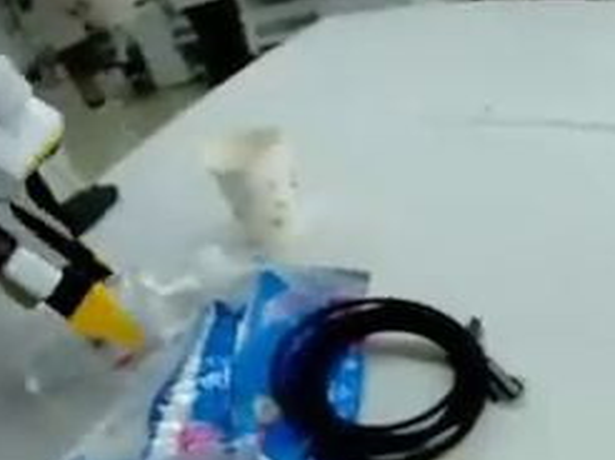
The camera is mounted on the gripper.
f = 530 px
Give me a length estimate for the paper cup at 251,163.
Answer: Judging from the image, the paper cup at 251,163 is about 9.8 centimetres long.
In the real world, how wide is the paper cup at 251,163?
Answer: To grasp the paper cup at 251,163, the gripper must open about 5.4 centimetres.
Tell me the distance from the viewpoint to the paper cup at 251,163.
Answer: Measured from the camera, the paper cup at 251,163 is 38.6 centimetres away.
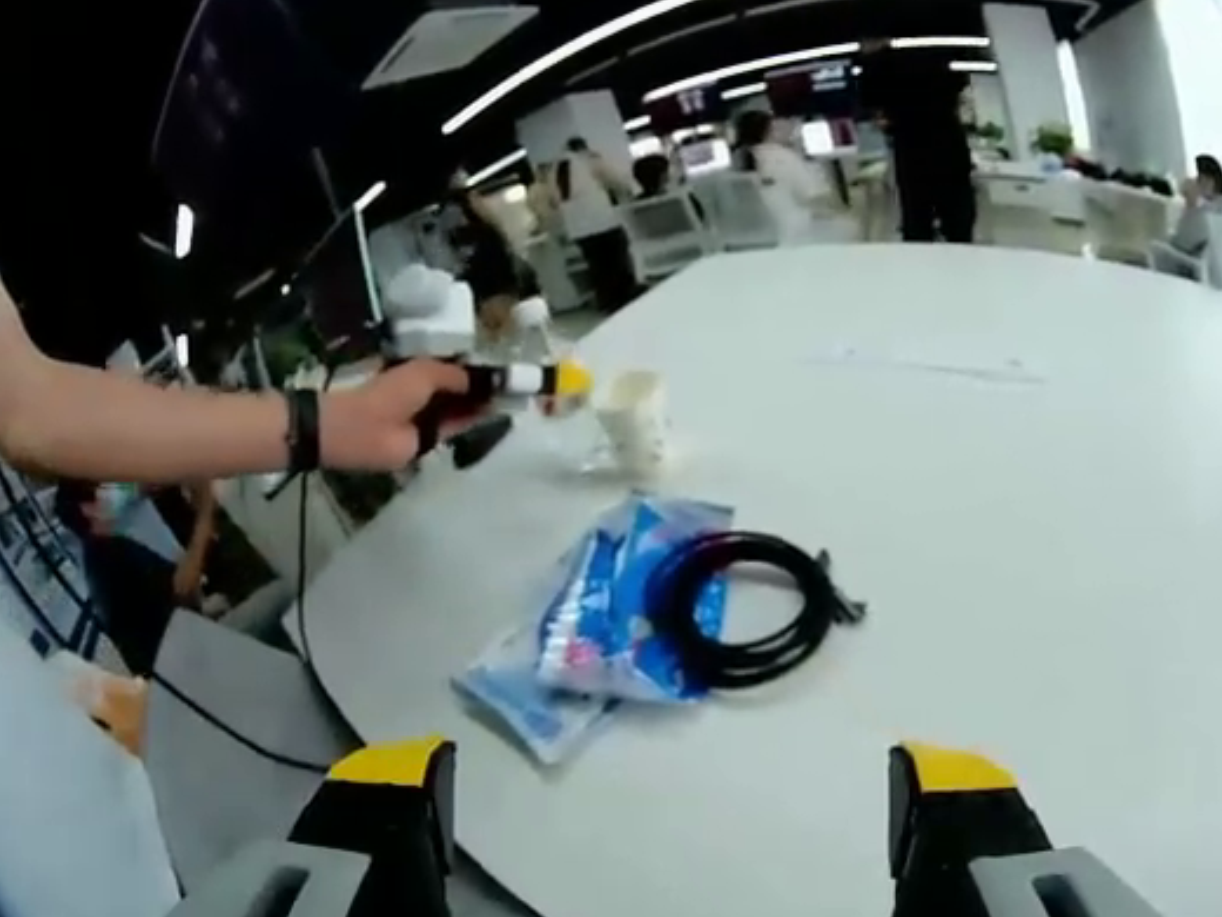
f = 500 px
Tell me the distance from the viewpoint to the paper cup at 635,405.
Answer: Measured from the camera, the paper cup at 635,405 is 40.4 centimetres away.
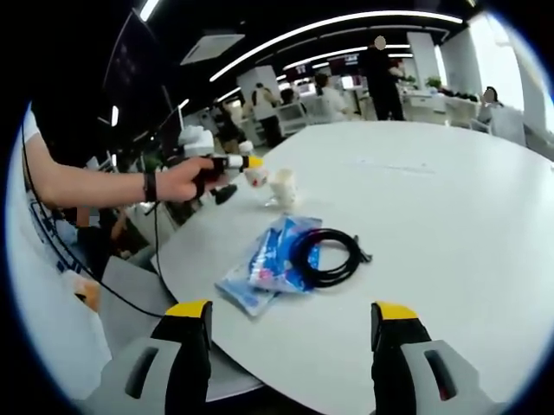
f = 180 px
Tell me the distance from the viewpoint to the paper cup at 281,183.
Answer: Measured from the camera, the paper cup at 281,183 is 40.1 centimetres away.
